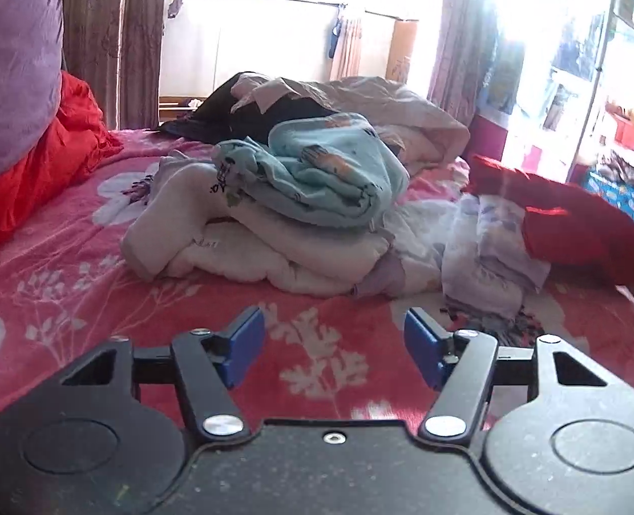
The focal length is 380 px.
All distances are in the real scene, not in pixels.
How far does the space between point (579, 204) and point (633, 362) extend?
219 mm

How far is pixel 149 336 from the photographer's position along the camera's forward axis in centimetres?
28.2

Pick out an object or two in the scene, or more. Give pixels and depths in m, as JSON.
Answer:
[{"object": "light blue garment", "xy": [327, 175], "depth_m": 0.368}, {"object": "red cloth", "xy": [14, 184], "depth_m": 0.355}, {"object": "folded red garment", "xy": [580, 225], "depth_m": 0.386}, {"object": "pink flowered blanket", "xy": [80, 255], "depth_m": 0.353}]

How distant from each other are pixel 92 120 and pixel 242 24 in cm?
248.4

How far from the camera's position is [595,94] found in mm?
1010

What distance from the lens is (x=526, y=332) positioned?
1.099ft

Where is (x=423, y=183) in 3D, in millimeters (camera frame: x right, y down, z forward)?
(182, -125, 614)

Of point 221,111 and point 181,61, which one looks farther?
point 181,61

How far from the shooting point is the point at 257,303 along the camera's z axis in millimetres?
335

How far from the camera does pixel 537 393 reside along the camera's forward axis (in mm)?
68

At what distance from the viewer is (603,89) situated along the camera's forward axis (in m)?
1.023

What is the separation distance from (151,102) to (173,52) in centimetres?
134.2

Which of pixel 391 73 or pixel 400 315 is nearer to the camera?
pixel 400 315

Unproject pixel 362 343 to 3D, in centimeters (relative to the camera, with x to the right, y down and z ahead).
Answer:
(3.7, 7.3, 31.0)

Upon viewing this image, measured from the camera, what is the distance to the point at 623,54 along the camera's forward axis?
97.3 cm

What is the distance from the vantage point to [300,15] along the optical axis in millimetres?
2599

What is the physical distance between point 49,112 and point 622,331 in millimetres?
835

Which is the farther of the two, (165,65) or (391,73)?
(391,73)
